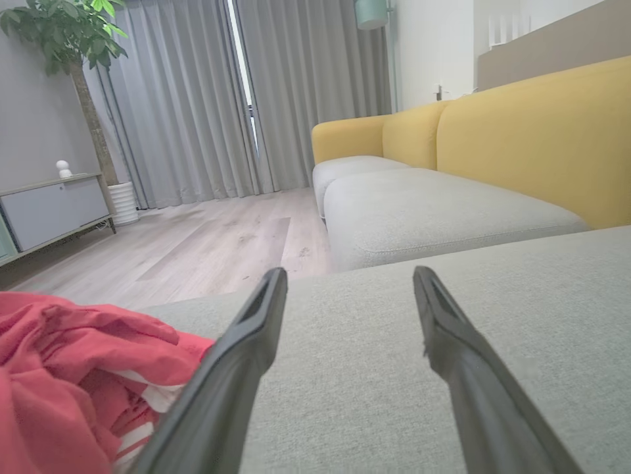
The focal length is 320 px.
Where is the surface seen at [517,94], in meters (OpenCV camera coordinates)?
(0.639, -0.454, 0.965)

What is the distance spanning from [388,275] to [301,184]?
11.080 feet

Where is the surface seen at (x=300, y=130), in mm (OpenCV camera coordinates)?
(-152, -1164, 3590)

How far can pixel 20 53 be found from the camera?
2476 mm

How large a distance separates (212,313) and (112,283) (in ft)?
5.033

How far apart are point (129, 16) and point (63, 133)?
1389 millimetres

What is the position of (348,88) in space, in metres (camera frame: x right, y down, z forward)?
(0.362, -1.591, 3.486)

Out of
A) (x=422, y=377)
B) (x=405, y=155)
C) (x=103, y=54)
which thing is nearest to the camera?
(x=422, y=377)

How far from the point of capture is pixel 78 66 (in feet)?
9.068

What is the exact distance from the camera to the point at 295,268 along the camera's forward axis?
1496 mm

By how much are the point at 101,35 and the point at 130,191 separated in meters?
1.231

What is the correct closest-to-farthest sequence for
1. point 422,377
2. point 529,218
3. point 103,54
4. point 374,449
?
point 374,449
point 422,377
point 529,218
point 103,54

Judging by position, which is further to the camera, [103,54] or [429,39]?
[103,54]

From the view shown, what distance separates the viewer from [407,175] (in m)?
1.315

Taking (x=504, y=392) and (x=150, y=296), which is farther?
(x=150, y=296)

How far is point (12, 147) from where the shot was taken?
2.318m

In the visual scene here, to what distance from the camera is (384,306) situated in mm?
347

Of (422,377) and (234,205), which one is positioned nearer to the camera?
(422,377)

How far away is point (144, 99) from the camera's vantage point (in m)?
3.460

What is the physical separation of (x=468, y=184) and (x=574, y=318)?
2.732ft

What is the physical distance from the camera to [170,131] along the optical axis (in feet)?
11.650

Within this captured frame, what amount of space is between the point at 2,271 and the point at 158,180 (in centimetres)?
175.8

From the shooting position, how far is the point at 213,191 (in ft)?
12.205
